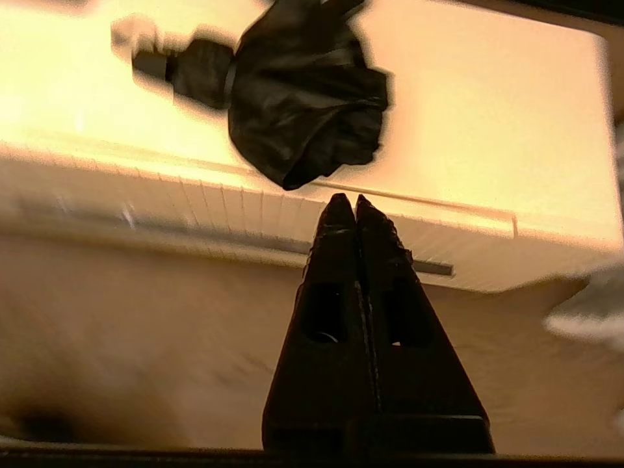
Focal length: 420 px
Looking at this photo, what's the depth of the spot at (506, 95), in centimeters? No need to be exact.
51 cm
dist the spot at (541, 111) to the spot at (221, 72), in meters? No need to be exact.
0.38 m
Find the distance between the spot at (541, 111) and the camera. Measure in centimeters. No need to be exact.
51 cm
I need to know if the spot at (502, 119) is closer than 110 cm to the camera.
Yes
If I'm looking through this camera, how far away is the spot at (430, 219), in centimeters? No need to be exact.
45 cm
